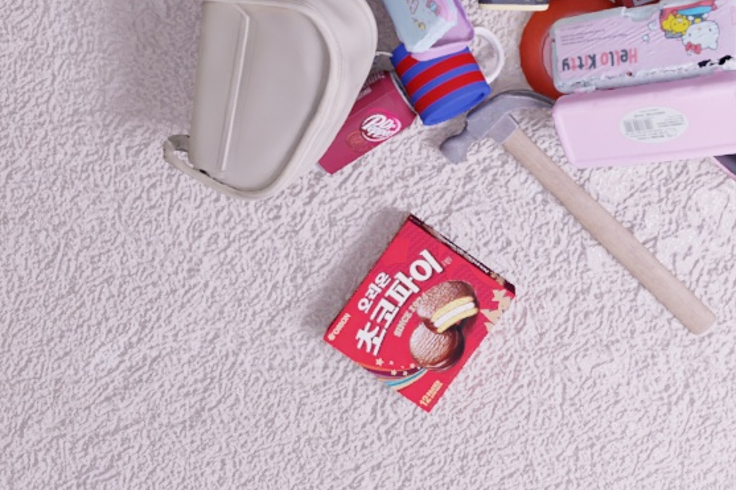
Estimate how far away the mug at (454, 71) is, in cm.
119.7
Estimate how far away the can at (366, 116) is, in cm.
121.1
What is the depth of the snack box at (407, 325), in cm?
124.2
